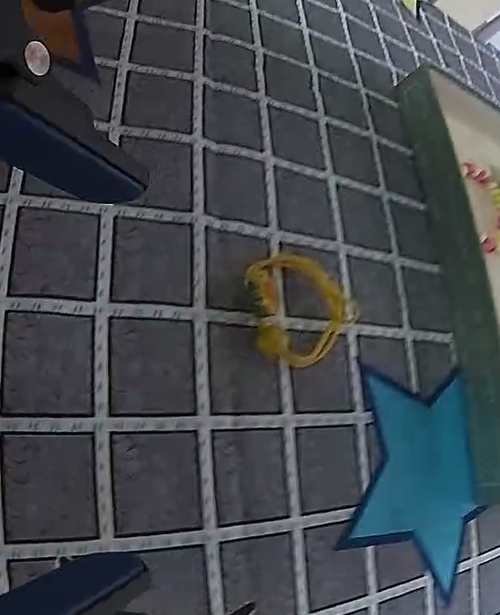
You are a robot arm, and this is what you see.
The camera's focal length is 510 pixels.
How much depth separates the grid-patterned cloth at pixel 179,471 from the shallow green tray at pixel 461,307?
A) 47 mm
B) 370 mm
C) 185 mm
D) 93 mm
D
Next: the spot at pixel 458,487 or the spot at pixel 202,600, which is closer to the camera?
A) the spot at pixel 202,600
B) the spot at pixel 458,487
A
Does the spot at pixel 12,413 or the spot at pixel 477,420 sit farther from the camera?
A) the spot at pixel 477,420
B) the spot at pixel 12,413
A
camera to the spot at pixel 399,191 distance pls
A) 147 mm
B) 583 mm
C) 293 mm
C
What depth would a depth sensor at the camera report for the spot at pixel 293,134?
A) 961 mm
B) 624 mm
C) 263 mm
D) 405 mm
C
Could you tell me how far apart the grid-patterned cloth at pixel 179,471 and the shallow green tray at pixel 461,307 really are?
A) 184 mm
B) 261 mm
A
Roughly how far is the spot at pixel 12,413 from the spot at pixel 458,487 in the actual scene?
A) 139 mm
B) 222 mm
B
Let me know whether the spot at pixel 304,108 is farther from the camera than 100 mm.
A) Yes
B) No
A
